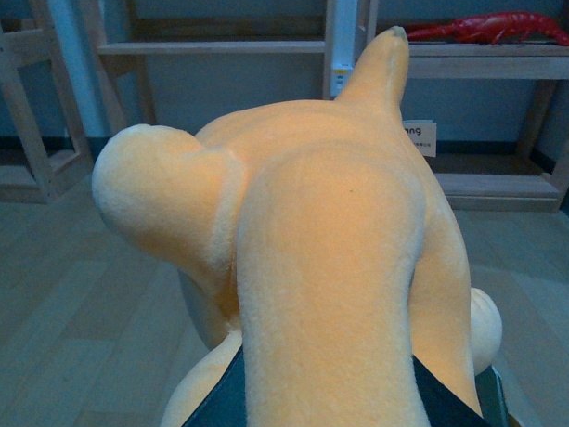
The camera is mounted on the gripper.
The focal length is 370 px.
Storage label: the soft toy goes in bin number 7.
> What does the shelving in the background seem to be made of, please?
Light-coloured wood
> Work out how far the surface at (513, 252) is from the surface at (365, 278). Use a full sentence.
The Euclidean distance from the surface at (513, 252) to the surface at (365, 278) measures 1094 mm.
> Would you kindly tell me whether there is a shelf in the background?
Yes, there is.
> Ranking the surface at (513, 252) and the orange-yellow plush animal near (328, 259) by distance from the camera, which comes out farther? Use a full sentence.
Of the surface at (513, 252) and the orange-yellow plush animal near (328, 259), the one sitting further away is the surface at (513, 252).
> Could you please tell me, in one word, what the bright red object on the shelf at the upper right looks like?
Lobster
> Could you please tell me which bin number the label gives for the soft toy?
The label says the soft toy goes in bin number 7.
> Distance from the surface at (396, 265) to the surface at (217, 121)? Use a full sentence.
The real-world distance between the surface at (217, 121) and the surface at (396, 265) is approximately 93 mm.
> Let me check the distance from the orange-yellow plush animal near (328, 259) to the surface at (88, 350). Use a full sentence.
The direct distance between the orange-yellow plush animal near (328, 259) and the surface at (88, 350) works out to 832 mm.
